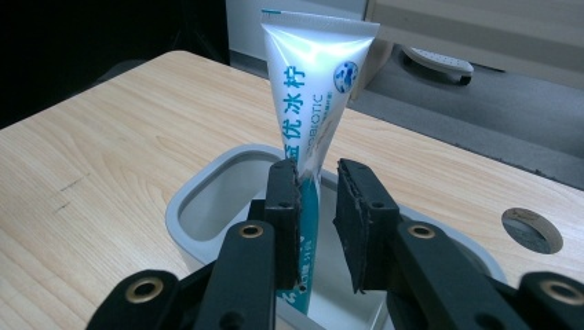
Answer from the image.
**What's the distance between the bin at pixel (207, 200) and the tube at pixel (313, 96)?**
roughly 0.10 meters

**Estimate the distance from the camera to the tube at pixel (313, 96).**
roughly 0.09 meters

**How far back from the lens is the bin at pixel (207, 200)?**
roughly 0.17 meters

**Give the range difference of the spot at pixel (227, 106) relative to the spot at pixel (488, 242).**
roughly 0.14 meters

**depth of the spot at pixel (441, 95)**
roughly 1.60 meters

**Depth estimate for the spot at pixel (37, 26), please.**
roughly 1.09 meters

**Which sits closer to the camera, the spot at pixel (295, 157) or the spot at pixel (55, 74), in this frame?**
the spot at pixel (295, 157)

